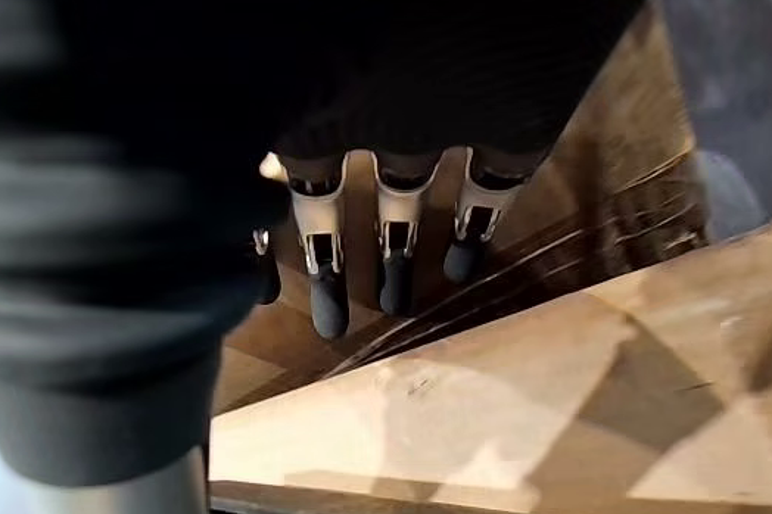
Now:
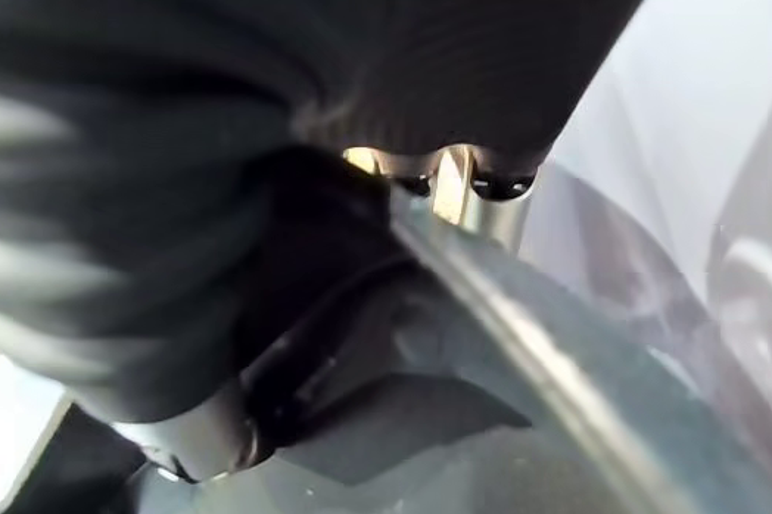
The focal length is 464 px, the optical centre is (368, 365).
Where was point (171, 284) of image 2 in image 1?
on the gripper
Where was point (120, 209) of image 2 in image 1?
on the gripper
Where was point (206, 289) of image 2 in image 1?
on the gripper
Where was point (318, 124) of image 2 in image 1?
on the gripper
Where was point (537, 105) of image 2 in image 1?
on the gripper
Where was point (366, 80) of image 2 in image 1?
on the gripper
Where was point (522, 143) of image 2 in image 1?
on the gripper
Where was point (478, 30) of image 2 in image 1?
on the gripper
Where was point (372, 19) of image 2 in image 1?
on the gripper
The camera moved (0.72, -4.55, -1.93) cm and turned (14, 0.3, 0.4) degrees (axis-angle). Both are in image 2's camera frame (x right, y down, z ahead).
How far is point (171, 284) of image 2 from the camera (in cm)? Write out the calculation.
Match in image 1: it moves with the camera, so can't triangulate
Estimated depth ≈ 8.0 cm
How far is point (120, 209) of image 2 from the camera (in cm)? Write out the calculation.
Match in image 1: it moves with the camera, so can't triangulate
Estimated depth ≈ 6.5 cm
